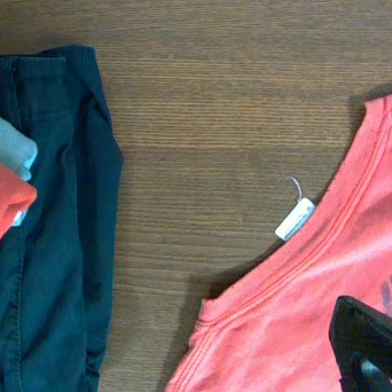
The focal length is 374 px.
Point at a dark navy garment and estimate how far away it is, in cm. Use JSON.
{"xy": [55, 208], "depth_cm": 23.3}
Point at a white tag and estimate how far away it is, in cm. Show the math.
Pixel: (295, 218)
Edges: (280, 239), (309, 201)
Apparent size = sqrt((309 - 280)**2 + (239 - 201)**2) = 48 px
Actual size ~ 3.3 cm
Distance from the camera = focal length * actual size / apparent size = 374 * 3.3 / 48 = 25.7 cm
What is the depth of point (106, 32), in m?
0.273
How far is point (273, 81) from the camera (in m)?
0.262
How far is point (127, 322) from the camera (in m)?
0.258
